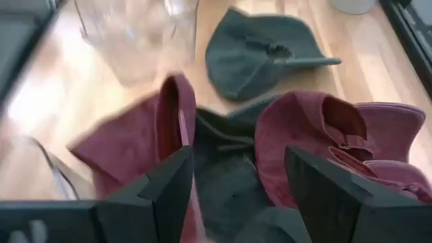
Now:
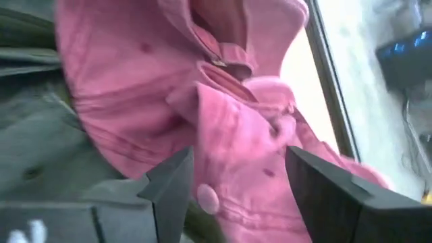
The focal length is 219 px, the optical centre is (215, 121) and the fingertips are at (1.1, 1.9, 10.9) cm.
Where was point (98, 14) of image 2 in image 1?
[273, 121]
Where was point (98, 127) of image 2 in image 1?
[267, 179]
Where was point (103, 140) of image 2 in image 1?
[269, 186]
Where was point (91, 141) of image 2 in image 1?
[262, 186]
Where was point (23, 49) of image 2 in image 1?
[237, 137]
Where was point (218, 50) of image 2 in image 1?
[343, 140]
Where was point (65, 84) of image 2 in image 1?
[254, 155]
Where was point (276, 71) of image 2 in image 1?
[403, 159]
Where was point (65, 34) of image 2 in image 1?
[258, 131]
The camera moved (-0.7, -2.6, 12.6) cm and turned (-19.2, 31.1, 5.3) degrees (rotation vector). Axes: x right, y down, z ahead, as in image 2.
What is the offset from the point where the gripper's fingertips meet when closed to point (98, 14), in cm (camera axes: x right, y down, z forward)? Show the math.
Same point in image 1: (273, 121)
Lens distortion: small
Corrected for the turn = (273, 121) rotated by (19.2, -31.1, -5.3) degrees = (146, 43)
Parallax in x = 146 − 98 = 48 px
Pixels from centre = 146 − 215 = -69 px
Depth = (focal length × move right − pixels from centre × move ahead) ÷ parallax = (219 × (-0.7) − (-69) × 12.6) ÷ 48 = (-153.3 − (-869.4)) ÷ 48 = 716.1 ÷ 48 = 14.9 cm
Right of the camera ≈ -8.1 cm
Down from the camera ≈ -7.4 cm
Offset = (right, down, depth) − fingertips = (-8.1, -7.4, 14.9) − (1.1, 1.9, 10.9) = (-9.2, -9.3, 4.0) cm
Between the fingers? no
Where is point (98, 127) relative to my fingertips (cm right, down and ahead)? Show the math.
Same point in image 1: (267, 179)
Lens distortion: small
Corrected for the turn = (267, 179) rotated by (19.2, -31.1, -5.3) degrees = (146, 104)
Parallax in x = 146 − 98 = 48 px
Pixels from centre = 146 − 215 = -69 px
Depth = (focal length × move right − pixels from centre × move ahead) ÷ parallax = (219 × (-0.7) − (-69) × 12.6) ÷ 48 = (-153.3 − (-869.4)) ÷ 48 = 716.1 ÷ 48 = 14.9 cm
Right of the camera = (x − centre x) × depth ÷ focal length = (98 − 215) × 14.9 ÷ 219 = -8.0 cm
Down from the camera = (y − centre y) × depth ÷ focal length = (127 − 121) × 14.9 ÷ 219 = 0.4 cm
Offset = (right, down, depth) − fingertips = (-8.0, 0.4, 14.9) − (1.1, 1.9, 10.9) = (-9.1, -1.5, 4.0) cm
Between the fingers? no
